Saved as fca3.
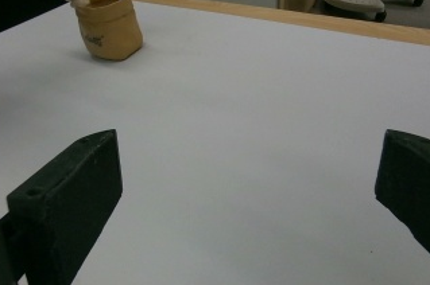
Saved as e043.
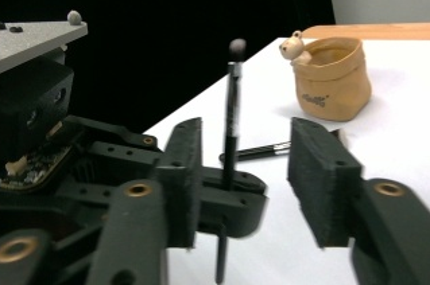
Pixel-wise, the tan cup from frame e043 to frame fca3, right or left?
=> left
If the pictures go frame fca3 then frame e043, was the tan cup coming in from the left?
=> yes
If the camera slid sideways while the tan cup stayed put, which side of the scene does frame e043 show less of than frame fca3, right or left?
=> right
